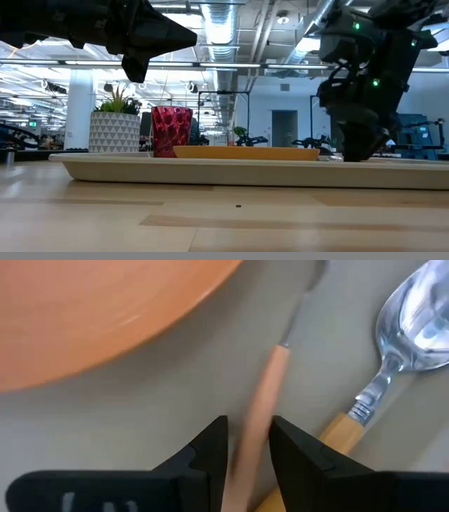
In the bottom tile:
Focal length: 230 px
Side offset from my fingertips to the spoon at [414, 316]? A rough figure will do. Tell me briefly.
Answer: Something like 78 mm to the right.
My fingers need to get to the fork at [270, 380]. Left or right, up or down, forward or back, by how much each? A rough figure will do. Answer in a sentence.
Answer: That's 10 mm to the right, 22 mm up and 3 mm forward.
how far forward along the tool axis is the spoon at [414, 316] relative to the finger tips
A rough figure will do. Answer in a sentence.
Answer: That'd be 16 mm.
